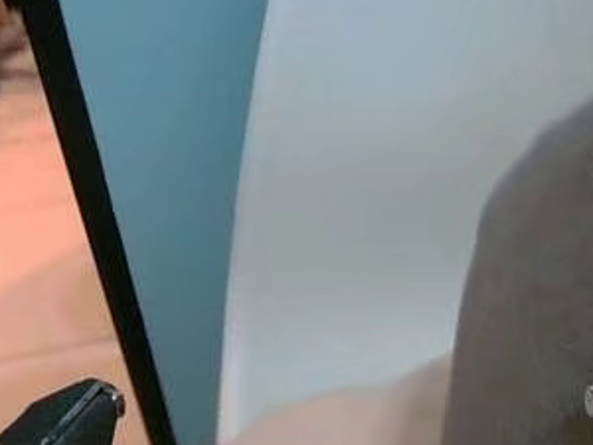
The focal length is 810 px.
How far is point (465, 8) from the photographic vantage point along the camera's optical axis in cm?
56.2

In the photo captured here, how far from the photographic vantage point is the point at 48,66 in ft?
1.935

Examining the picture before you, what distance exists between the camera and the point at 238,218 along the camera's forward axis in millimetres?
593

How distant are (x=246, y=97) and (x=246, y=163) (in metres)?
0.056

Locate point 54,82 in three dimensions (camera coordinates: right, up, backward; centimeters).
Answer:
(-17.6, 10.1, -59.6)

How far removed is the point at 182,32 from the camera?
1.898 ft

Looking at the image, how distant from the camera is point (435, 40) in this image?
56.5cm

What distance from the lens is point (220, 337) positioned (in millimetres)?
715

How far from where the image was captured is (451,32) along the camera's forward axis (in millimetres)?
565

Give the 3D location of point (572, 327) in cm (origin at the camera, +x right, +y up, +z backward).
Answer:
(4.6, -1.8, -13.3)

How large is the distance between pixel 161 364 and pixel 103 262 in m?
0.120

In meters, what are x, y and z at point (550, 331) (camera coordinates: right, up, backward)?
(0.044, -0.019, -0.139)

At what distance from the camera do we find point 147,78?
59.2 cm

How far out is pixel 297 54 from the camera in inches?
21.94
